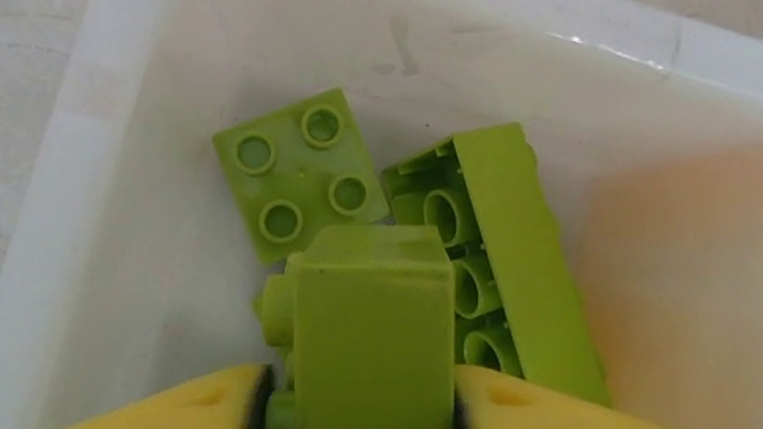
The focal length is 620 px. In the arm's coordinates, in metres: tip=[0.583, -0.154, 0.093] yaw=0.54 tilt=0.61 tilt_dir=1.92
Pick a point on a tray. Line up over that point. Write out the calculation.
Tray: pixel (92, 98)
Where the gripper would land: (357, 398)
Offset right in the picture ≈ -0.037 m
Offset up in the picture ≈ 0.042 m
Picture right, in the arm's axes = (cos(yaw), sin(yaw)) = (cos(0.54), sin(0.54)) = (0.858, 0.514)
Picture up, in the arm's axes = (-sin(yaw), cos(yaw)) = (-0.514, 0.858)
Move = offset right · picture right + offset up · picture up = -0.037 · (0.858, 0.514) + 0.042 · (-0.514, 0.858) = (-0.053, 0.017) m
Target = tip + move = (0.583, -0.154) + (-0.053, 0.017) = (0.530, -0.137) m
Length of the move = √((-0.053)² + 0.017²) = 0.056 m
Lined up before the move (within 0.02 m)? 0.056 ≥ 0.02, so no
